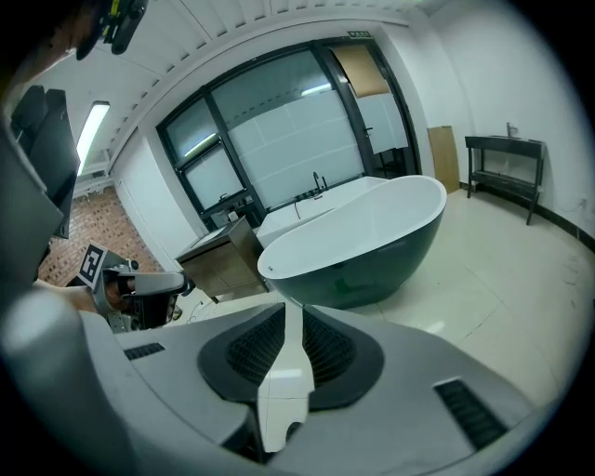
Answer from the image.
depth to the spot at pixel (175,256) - 1910 millimeters.
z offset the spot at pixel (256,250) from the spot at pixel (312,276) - 801 millimeters.
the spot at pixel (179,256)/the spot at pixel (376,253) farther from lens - The spot at pixel (179,256).
